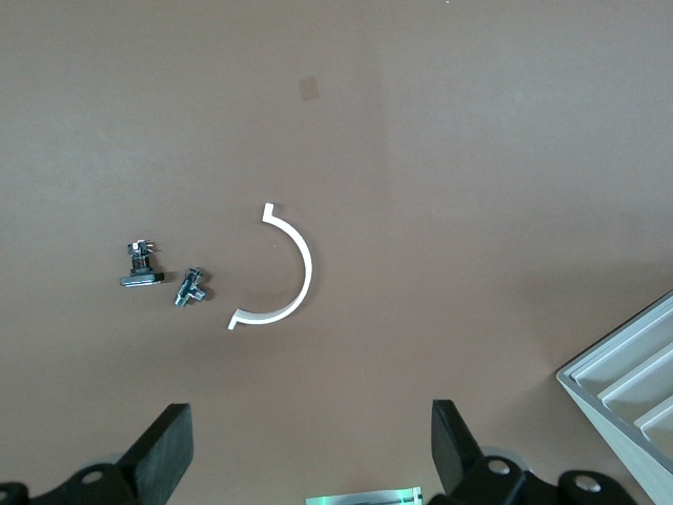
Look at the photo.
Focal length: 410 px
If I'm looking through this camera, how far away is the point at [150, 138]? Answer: roughly 56.7 cm
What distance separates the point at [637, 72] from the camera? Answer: roughly 55.0 cm
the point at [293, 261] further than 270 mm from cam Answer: yes
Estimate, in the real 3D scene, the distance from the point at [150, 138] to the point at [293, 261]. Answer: roughly 26.4 cm
